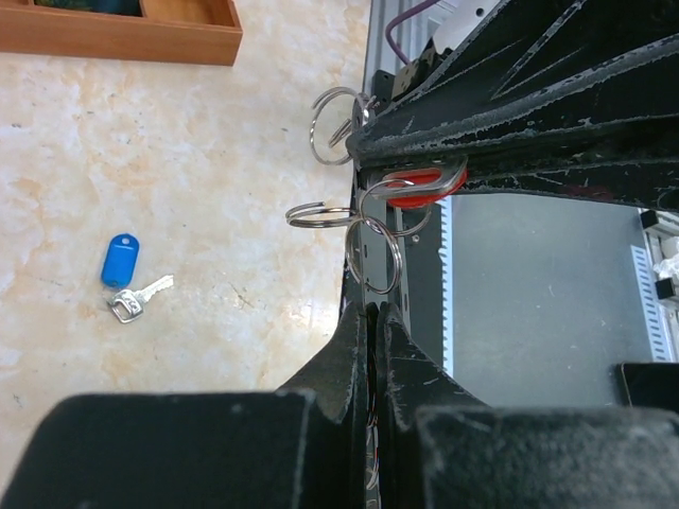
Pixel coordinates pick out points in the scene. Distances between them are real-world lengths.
> Determine the distance from point (190, 175) to point (573, 189). Write numbers in words.
Sixteen inches
> Determine the distance from point (437, 21) to point (429, 322). Write numbers in words.
Nineteen inches
> Determine the distance from point (651, 391) to point (538, 258). Write numbers in words.
Nine inches
> In terms of depth, which comes first from the camera: point (538, 258) or point (190, 175)?
Point (190, 175)
